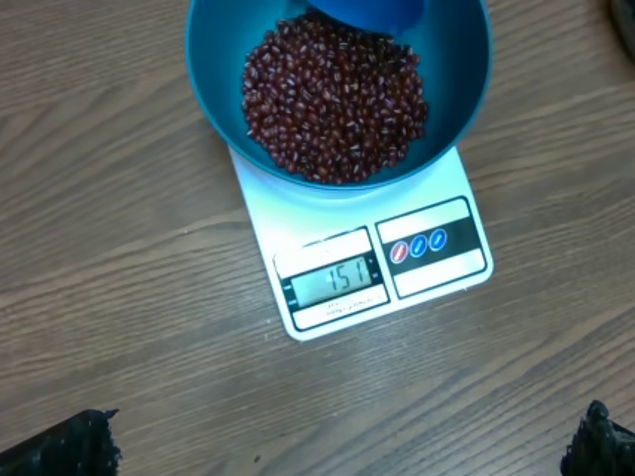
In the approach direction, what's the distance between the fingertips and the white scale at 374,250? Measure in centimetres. 23.7 cm.
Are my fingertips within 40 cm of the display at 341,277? Yep.
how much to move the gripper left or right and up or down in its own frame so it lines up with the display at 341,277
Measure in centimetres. Left: 0.6 cm / down: 8.0 cm.
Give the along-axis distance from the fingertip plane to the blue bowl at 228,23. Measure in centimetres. 25.7 cm.
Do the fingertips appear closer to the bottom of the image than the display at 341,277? Yep.
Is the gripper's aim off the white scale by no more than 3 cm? Nope.
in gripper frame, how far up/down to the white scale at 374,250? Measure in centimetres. Down: 6.4 cm.
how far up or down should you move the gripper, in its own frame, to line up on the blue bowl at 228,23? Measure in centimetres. Up: 7.8 cm.
